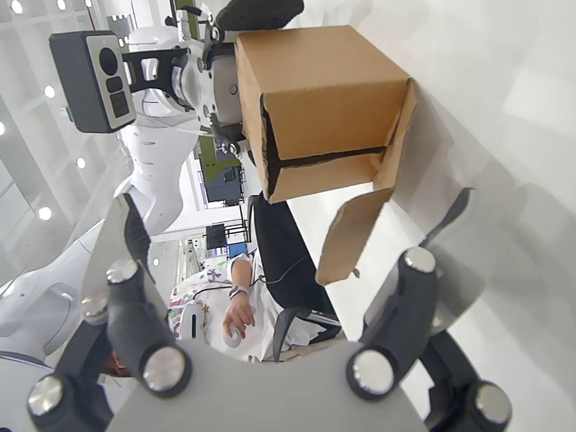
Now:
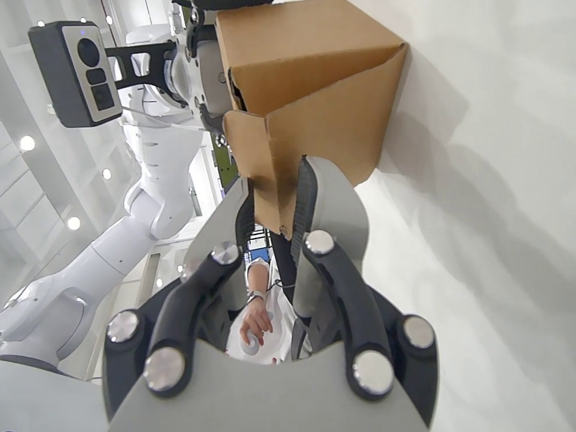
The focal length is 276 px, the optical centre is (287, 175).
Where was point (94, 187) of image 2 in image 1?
[67, 177]
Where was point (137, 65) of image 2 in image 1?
[146, 70]
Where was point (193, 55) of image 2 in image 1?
[207, 67]
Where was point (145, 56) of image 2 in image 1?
[154, 61]
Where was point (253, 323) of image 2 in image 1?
[237, 317]
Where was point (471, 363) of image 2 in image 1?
hidden
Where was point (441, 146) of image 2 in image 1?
[438, 173]
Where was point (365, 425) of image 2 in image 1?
on the gripper
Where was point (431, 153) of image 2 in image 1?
[428, 177]
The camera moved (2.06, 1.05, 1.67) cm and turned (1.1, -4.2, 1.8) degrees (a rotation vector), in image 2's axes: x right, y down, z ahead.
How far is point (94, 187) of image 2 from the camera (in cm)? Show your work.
In image 1: (67, 177)
Lens distortion: too large to triangulate
Depth ~ 460.3 cm
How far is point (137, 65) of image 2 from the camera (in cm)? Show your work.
In image 1: (146, 70)
Lens distortion: small
Without the rotation = (146, 70) rotated by (-1.1, 4.2, -1.8) degrees = (169, 83)
Disparity in x = 169 - 137 = 32 px
Pixels from centre = 169 - 287 = -118 px
Depth = (focal length * move right - pixels from centre * move ahead) / disparity = (276 * 2.06 - (-118) * 1.67) / 32 = (568.56 - (-197.06)) / 32 = 765.62 / 32 = 23.9 cm
